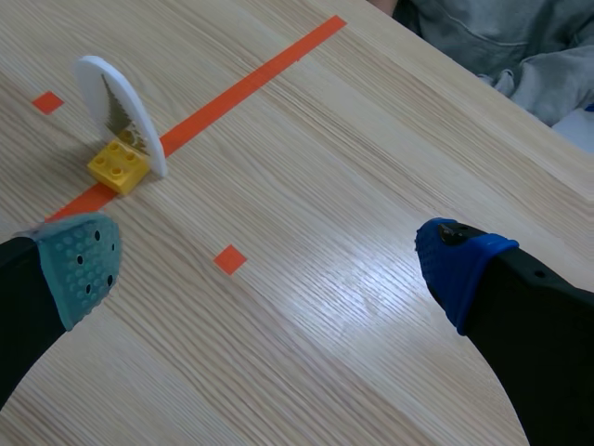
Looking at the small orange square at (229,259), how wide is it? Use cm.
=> 2.0 cm
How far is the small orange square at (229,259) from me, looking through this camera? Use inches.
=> Estimated at 12.0 in.
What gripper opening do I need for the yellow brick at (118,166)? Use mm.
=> About 37 mm, judging by the image.
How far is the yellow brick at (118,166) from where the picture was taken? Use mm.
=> Close to 292 mm.
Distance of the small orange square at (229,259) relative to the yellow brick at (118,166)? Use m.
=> About 0.117 m apart.
